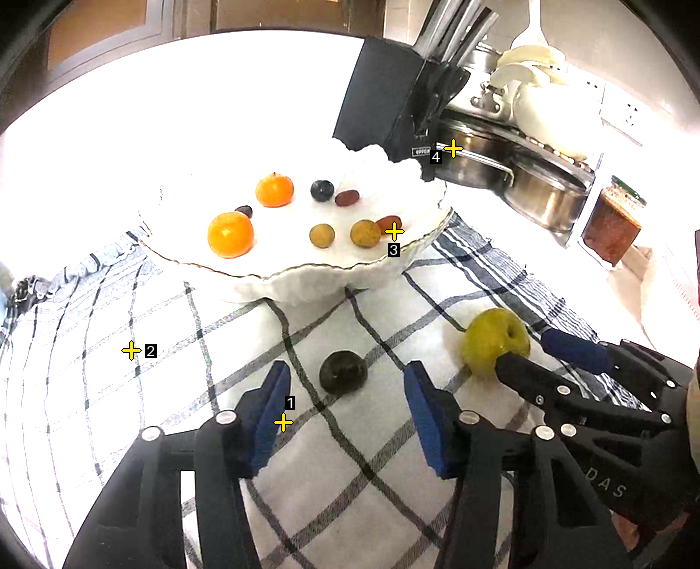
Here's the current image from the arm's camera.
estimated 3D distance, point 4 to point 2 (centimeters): 48.2
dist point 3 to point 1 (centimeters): 19.6
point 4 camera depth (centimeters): 35.6
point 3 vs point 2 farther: point 3
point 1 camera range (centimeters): 14.1
